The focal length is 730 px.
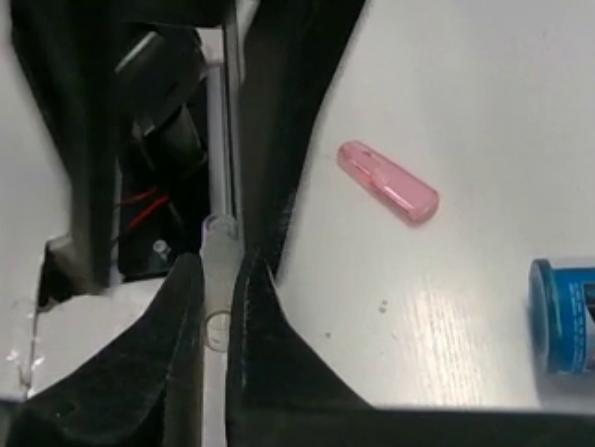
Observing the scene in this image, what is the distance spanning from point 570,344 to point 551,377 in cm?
4.9

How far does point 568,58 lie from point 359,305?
10.19 inches

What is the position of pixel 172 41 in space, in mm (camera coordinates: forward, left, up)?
(444, 78, 114)

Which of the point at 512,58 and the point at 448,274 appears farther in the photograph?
the point at 512,58

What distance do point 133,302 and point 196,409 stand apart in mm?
431

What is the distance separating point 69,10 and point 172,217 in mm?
396

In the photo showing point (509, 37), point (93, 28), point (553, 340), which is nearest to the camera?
point (93, 28)

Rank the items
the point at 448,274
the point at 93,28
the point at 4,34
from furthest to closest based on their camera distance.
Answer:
1. the point at 4,34
2. the point at 448,274
3. the point at 93,28

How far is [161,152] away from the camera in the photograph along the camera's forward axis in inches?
20.08

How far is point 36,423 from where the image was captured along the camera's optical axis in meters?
0.04

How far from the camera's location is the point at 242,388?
8.1 cm

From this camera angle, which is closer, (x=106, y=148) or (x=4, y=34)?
(x=106, y=148)

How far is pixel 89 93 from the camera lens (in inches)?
5.65

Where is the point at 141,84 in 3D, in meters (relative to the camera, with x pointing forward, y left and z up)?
(0.436, 0.096, 0.086)

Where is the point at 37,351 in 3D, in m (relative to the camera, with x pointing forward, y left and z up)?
(0.496, 0.180, -0.089)

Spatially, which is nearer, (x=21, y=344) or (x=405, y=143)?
(x=21, y=344)

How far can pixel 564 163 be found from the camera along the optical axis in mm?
511

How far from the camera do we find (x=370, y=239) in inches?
19.80

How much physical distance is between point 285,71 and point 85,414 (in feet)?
0.31

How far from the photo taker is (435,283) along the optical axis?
478mm

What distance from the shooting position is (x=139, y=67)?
0.43 m

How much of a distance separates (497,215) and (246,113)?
1.179 ft

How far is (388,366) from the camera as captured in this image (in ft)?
1.49
